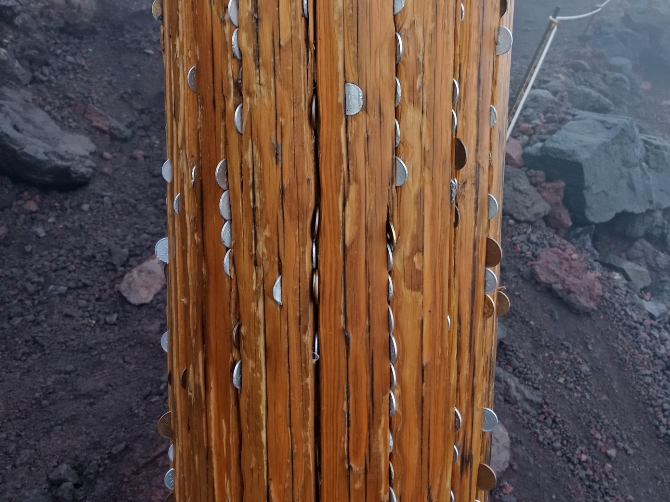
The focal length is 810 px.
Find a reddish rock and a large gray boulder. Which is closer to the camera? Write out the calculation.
Reddish rock: pixel (568, 277), depth ~ 390.5 cm
Large gray boulder: pixel (614, 167), depth ~ 472.0 cm
Compare the depths: 390.5 < 472.0
Answer: reddish rock
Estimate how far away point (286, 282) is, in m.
1.34
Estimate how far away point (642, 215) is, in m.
4.83
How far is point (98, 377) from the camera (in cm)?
310.3
